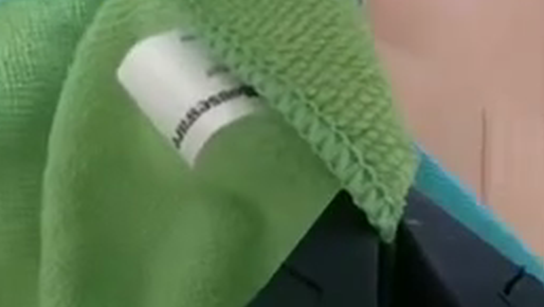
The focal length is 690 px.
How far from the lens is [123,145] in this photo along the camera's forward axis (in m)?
0.16

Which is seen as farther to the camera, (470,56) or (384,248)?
(470,56)

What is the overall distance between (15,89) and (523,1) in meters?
0.21

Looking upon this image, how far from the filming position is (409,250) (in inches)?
3.28

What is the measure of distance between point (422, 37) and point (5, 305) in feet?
0.57

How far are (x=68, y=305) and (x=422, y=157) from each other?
129 mm

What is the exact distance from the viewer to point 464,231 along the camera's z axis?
84 millimetres

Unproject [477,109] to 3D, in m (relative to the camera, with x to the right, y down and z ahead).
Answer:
(0.079, -0.017, 0.258)

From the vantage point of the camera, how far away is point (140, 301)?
170 mm

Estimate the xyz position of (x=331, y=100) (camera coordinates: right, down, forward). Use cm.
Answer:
(0.9, -0.8, 10.2)

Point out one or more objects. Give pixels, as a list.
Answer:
- white label (191, 96)

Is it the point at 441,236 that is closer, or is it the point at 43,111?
the point at 441,236

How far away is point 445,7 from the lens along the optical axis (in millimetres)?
275

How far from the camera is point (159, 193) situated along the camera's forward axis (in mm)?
161

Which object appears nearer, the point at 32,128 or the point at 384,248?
the point at 384,248

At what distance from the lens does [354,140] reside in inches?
3.87

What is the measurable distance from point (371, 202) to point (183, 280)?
80 millimetres

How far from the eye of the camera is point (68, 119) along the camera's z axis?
15.9 cm
